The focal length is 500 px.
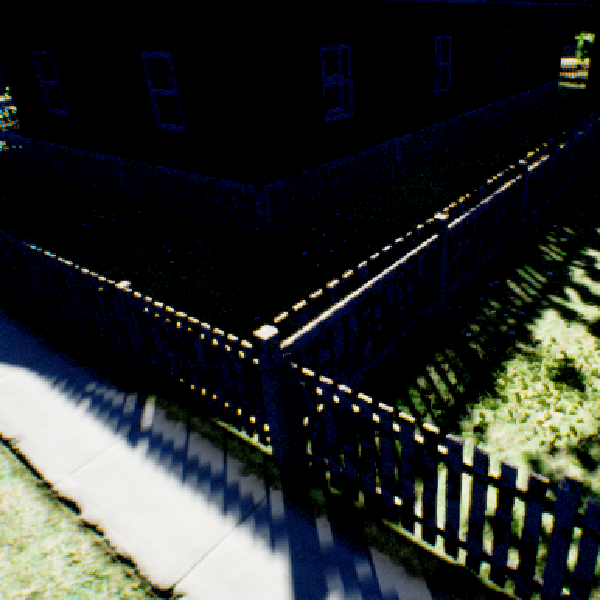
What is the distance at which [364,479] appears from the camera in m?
4.44

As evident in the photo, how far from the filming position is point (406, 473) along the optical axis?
401cm

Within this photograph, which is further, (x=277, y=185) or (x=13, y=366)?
(x=277, y=185)

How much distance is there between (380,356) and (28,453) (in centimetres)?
375

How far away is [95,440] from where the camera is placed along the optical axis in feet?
18.9

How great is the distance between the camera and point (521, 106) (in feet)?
62.9

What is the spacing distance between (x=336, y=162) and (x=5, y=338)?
695cm

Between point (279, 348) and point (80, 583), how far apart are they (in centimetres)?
228

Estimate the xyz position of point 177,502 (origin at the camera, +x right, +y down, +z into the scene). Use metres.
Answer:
(-1.03, 1.77, 4.93)

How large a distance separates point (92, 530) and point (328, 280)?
484cm

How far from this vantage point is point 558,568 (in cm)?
334

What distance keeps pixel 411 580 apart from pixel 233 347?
96.4 inches

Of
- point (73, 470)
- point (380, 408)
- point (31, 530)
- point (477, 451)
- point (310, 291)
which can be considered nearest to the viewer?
point (477, 451)

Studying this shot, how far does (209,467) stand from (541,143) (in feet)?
50.0

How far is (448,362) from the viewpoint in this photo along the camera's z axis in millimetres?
6223

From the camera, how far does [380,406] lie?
12.7 ft

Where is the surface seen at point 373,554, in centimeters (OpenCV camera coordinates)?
(63, 200, 419)

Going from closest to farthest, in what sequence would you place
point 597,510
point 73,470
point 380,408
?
point 597,510 → point 380,408 → point 73,470

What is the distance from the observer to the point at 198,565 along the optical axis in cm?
439

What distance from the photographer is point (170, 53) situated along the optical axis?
9.92 metres

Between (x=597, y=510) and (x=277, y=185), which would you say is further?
(x=277, y=185)

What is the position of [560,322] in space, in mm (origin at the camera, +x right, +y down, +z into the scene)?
(3706, 321, 6647)

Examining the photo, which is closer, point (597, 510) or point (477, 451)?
point (597, 510)
